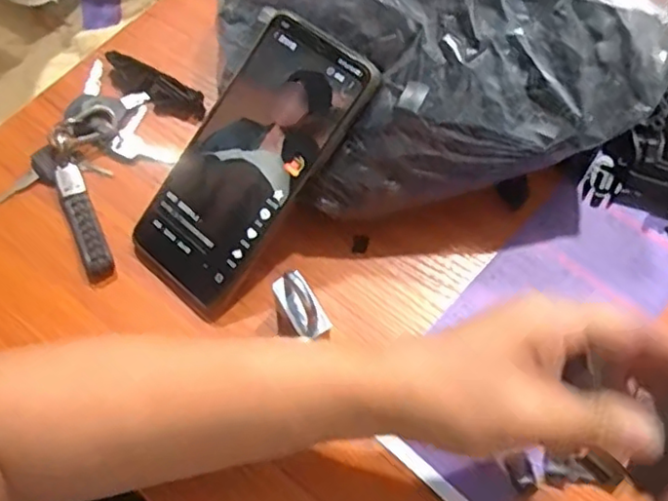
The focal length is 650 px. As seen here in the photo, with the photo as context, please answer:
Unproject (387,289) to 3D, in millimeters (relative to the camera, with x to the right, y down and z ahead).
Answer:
(32, 23, 394)

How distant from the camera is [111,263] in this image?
38.7 centimetres

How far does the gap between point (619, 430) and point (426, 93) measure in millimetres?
195

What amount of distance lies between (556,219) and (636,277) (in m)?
0.06

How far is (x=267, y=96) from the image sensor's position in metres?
0.37

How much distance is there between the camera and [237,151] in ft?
1.23

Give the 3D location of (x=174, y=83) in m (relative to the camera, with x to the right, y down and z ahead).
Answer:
(-0.110, -0.115, 0.439)

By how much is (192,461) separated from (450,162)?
20.9cm

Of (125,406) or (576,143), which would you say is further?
(576,143)

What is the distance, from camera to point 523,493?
0.34 m

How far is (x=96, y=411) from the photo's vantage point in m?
0.28

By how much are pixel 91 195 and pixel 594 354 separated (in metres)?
0.32

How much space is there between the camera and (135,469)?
295 millimetres

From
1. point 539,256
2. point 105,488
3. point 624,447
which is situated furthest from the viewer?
point 539,256

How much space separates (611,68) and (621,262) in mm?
117

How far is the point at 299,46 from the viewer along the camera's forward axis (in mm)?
368

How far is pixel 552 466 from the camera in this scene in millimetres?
341

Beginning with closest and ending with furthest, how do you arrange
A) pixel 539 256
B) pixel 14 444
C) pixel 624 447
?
pixel 624 447 → pixel 14 444 → pixel 539 256

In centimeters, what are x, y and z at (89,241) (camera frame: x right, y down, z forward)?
(-15.0, -0.6, 39.0)

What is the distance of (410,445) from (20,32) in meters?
0.72

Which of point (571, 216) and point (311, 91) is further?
point (571, 216)

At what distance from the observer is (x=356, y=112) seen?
0.36 meters

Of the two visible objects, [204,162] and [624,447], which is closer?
[624,447]
